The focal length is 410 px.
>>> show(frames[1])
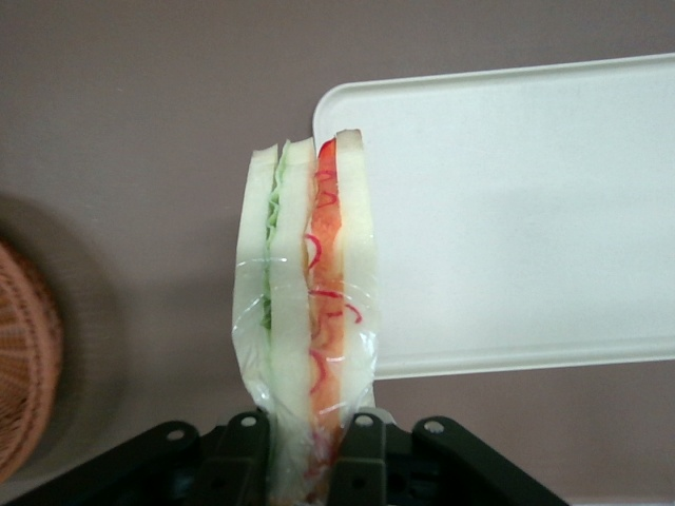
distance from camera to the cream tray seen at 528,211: 36 centimetres
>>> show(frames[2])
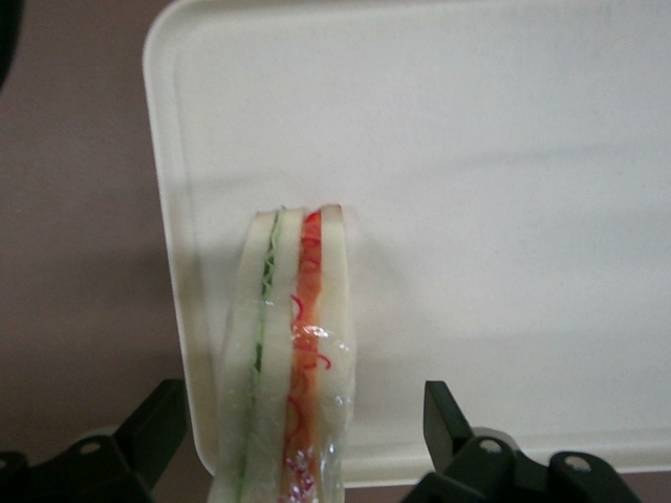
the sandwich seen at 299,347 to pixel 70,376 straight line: 17 centimetres
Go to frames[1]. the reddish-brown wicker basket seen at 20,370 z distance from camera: 39 centimetres
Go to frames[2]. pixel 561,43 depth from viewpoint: 20 centimetres
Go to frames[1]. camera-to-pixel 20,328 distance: 38 centimetres
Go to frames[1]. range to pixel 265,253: 14 centimetres
